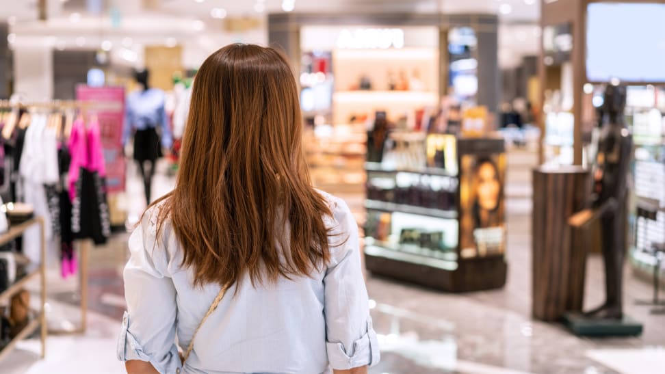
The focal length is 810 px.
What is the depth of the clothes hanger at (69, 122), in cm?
530.1
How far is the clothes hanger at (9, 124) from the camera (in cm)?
509.0
